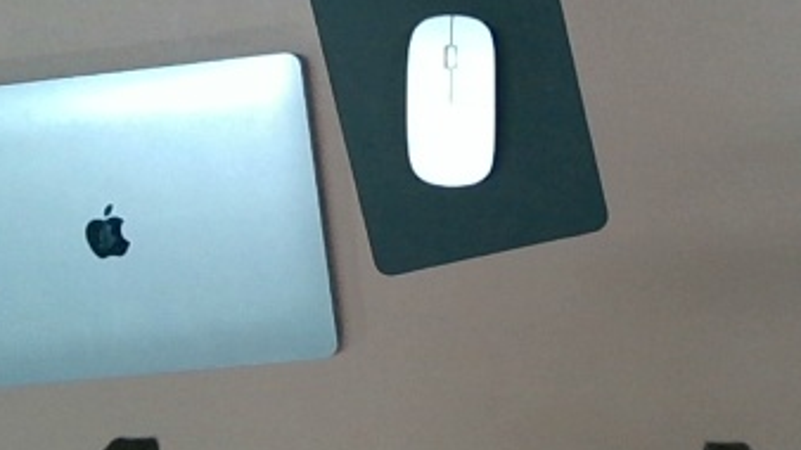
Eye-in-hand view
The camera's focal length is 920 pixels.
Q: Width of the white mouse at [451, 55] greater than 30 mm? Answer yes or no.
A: Yes.
